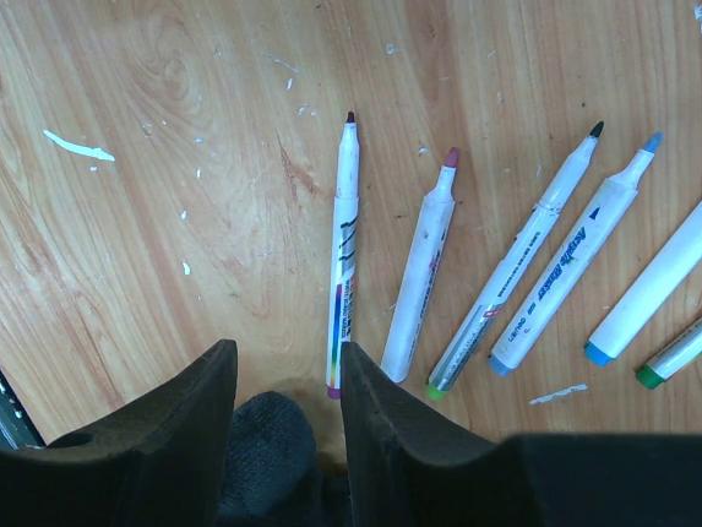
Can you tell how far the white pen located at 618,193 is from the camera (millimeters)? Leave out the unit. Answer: 177
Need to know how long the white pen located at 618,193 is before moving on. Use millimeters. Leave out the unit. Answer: 111
